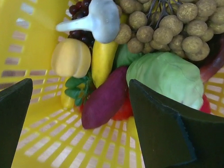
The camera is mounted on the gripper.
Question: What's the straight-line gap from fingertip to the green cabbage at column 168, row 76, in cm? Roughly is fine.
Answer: 11 cm

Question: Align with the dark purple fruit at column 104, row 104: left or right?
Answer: right

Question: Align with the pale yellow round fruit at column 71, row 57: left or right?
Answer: left

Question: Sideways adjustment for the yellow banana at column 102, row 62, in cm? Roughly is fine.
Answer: 3 cm right

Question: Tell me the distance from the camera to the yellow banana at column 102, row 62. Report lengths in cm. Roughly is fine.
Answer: 26 cm

